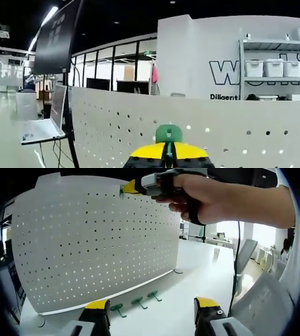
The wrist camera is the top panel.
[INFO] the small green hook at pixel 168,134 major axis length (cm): 2.5
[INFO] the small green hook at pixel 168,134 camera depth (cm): 12.0
